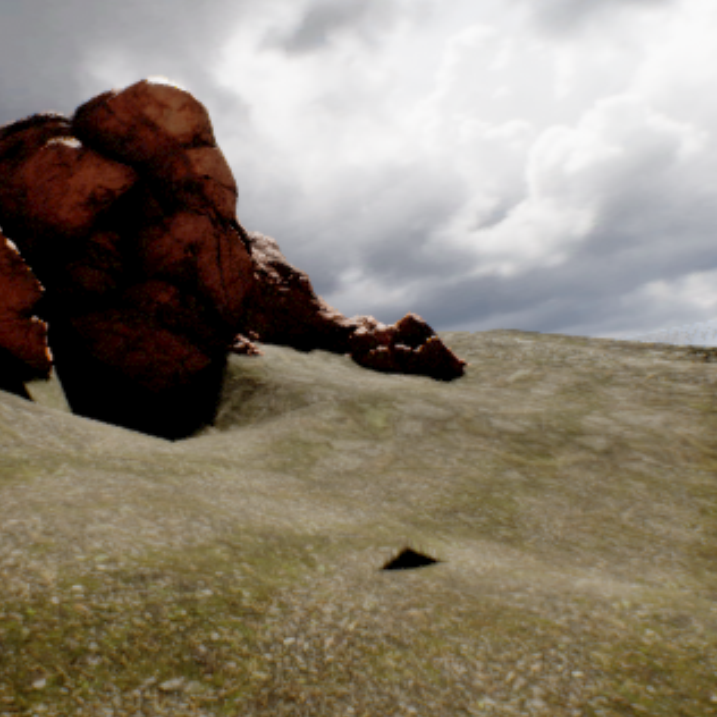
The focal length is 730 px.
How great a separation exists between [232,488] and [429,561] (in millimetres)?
2675

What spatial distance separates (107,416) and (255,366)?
16.5ft

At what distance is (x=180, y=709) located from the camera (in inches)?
167

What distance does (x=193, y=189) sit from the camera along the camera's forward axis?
65.3 feet

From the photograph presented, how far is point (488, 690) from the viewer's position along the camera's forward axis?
504 centimetres

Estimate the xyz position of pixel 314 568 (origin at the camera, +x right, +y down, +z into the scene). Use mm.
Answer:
(-415, 1722, 6343)

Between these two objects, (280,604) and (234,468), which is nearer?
(280,604)

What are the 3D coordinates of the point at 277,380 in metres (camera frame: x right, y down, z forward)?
(-1.93, 0.42, 16.71)

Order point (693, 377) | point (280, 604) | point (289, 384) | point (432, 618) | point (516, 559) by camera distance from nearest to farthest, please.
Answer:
point (280, 604) < point (432, 618) < point (516, 559) < point (289, 384) < point (693, 377)

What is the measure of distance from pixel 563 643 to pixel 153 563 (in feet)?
10.4

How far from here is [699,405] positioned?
766 inches

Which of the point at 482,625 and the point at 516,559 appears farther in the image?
the point at 516,559

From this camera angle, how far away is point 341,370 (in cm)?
1949

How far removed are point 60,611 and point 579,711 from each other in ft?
11.1

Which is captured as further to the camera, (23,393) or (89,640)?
(23,393)

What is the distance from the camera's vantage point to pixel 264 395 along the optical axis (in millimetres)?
15981

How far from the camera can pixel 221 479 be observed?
952 centimetres

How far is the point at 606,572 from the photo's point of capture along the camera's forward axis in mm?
9601

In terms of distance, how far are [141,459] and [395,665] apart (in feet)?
18.3

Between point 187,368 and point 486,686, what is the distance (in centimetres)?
1230

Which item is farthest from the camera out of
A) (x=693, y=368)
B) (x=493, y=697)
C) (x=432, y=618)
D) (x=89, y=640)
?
(x=693, y=368)

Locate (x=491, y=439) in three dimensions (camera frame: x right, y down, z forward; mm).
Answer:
(2513, 1494, 14967)

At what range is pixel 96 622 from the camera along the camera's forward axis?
15.5ft
